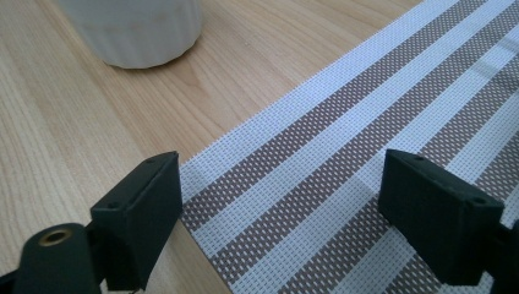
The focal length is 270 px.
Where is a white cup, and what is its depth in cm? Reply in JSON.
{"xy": [137, 33], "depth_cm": 11.8}
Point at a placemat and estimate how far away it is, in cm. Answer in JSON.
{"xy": [415, 94], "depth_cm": 13.3}
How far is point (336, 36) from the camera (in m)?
0.15
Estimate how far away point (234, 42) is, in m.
0.15
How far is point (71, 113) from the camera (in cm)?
12.7
